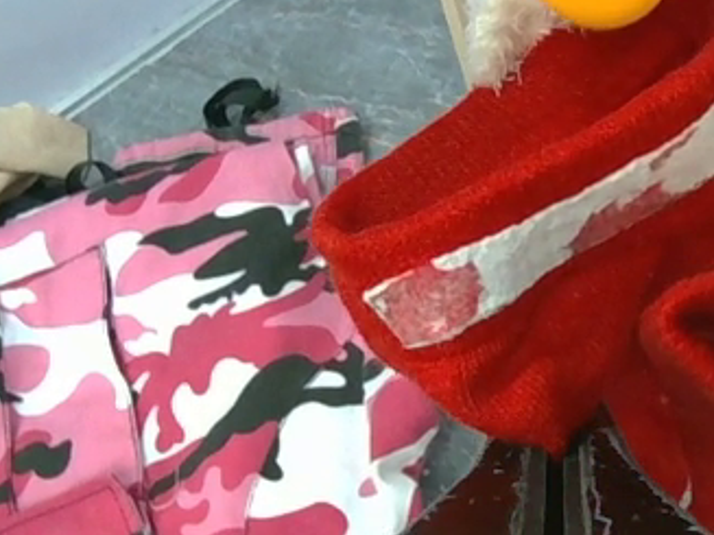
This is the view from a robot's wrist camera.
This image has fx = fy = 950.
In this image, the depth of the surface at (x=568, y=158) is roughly 10 cm.
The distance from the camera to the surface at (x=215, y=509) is 51 cm.
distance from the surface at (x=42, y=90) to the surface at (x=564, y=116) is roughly 75 cm
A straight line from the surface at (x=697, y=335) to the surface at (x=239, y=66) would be 66 cm long.
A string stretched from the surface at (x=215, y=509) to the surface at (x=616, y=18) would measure 47 cm.
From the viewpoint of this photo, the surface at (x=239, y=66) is 73 cm away.
